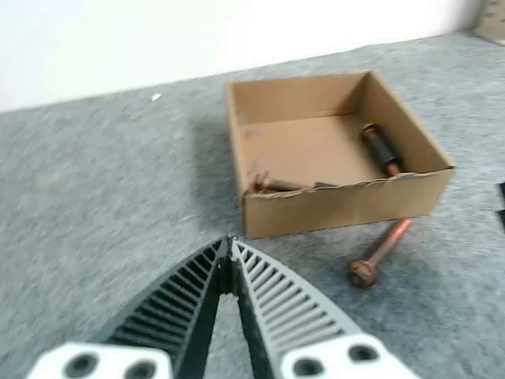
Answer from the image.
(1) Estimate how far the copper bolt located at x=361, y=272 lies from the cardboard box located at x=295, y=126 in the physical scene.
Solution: 18.9 cm.
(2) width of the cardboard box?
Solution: 15.4 cm.
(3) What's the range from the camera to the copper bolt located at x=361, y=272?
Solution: 23.4 cm.
